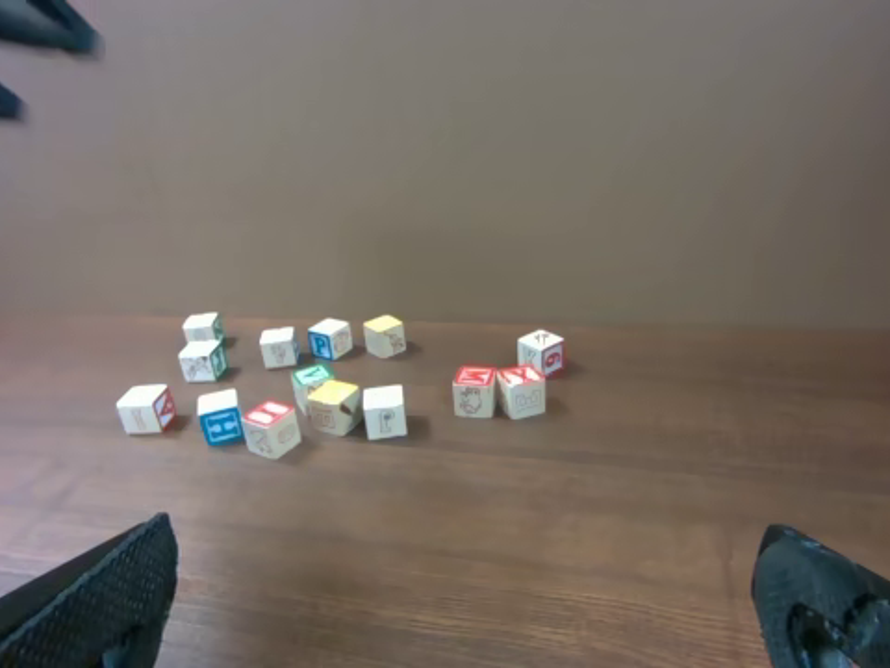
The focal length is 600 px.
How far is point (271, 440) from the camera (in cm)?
44.0
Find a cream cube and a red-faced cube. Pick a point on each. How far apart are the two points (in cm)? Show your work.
Cream cube: at (147, 401), depth ≈ 48.0 cm
Red-faced cube: at (271, 420), depth ≈ 44.0 cm
Offset across the image ≈ 11.3 cm
Depth offset = 48.0 - 44.0 = 4.0 cm
Total distance = √(offset across the image² + depth offset²) = √(11.3² + 4.0²) = 12.0 cm
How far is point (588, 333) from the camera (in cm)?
60.3
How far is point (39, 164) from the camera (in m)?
0.682
